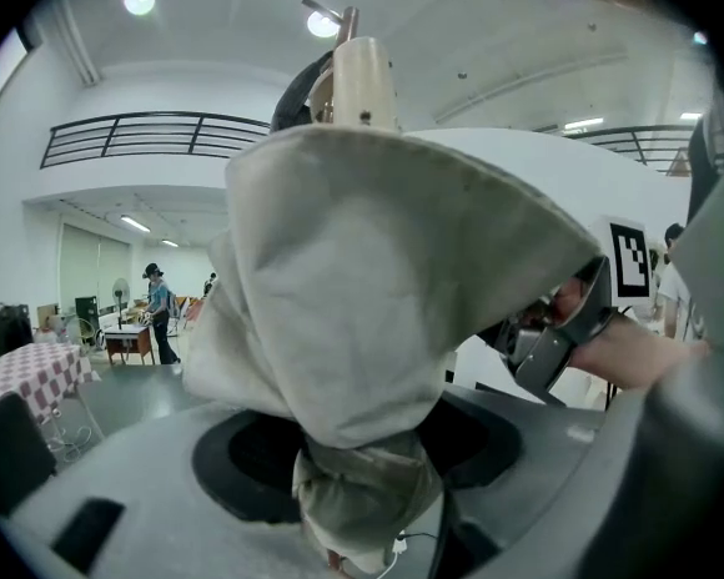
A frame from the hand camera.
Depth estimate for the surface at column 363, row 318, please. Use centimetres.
6.0 cm.
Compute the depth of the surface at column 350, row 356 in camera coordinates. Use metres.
0.061 m.
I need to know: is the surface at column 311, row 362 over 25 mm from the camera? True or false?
True.
